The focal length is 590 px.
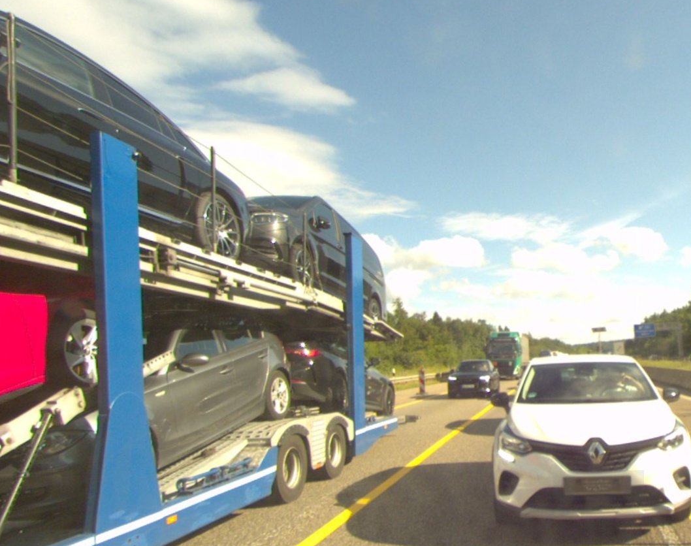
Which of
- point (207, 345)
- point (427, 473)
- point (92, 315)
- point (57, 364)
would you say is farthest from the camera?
point (427, 473)

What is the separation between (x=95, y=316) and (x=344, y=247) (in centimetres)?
465

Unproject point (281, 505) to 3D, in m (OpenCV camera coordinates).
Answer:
(-0.64, 2.51, 6.72)

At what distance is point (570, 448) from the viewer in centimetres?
445

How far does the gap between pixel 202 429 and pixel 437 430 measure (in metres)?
8.82

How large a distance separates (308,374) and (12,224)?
4912 millimetres

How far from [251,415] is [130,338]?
2450 mm

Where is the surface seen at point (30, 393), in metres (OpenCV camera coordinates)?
(-1.93, 0.85, 4.74)

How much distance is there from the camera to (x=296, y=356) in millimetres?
8842

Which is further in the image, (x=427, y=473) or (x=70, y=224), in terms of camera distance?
(x=427, y=473)

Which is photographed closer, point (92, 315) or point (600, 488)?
point (600, 488)

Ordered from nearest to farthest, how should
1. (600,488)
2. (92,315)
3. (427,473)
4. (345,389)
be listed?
(600,488) < (92,315) < (427,473) < (345,389)

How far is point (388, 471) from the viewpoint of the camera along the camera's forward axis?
9061 millimetres

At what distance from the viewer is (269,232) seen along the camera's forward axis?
27.7ft

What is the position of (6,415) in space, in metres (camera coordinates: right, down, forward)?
(-2.00, 0.95, 4.58)

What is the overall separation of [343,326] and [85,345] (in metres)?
4.49

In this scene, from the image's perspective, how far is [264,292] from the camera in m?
7.12

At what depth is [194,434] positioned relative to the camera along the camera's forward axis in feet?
20.1

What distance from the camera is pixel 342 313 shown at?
9.33 metres

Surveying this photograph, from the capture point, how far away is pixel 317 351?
940 cm

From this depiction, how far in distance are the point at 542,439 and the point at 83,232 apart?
357 cm

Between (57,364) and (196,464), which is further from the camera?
(196,464)

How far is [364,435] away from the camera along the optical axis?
9.36 metres
